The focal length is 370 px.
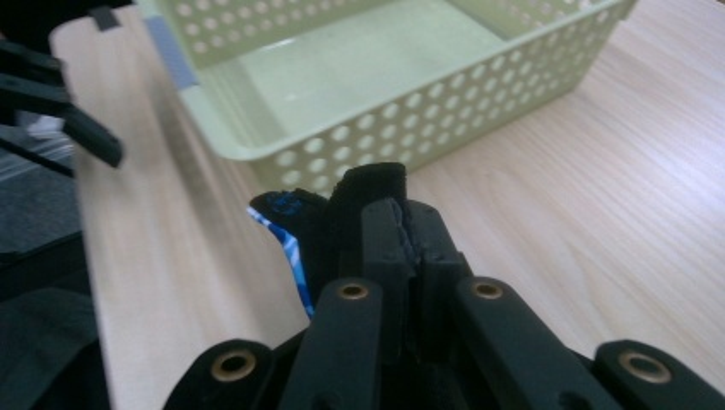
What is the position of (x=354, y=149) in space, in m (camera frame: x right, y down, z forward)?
(-0.004, -0.030, 0.200)

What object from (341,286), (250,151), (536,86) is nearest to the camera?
(341,286)

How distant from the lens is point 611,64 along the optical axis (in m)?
0.32

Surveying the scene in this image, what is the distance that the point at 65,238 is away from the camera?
436mm

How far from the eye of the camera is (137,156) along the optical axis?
27.4cm

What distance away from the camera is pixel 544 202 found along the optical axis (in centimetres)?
24.3

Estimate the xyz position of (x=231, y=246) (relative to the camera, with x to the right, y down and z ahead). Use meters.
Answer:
(-0.081, 0.026, 0.231)

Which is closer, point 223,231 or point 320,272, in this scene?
point 320,272

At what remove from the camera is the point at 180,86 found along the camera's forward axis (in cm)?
19.0

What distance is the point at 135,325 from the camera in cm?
20.5

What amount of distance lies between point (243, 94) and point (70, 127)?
0.12 m

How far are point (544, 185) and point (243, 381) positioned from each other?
0.802 ft

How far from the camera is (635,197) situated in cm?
24.3

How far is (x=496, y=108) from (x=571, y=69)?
7.0cm

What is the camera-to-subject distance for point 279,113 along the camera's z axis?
29.4cm

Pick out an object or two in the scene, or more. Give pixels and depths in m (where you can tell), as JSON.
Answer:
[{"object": "cloth", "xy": [291, 224]}, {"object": "basket", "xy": [257, 128], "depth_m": 0.285}]

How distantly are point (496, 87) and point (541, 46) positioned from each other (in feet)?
0.11

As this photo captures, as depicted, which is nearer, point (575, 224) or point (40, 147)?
point (575, 224)
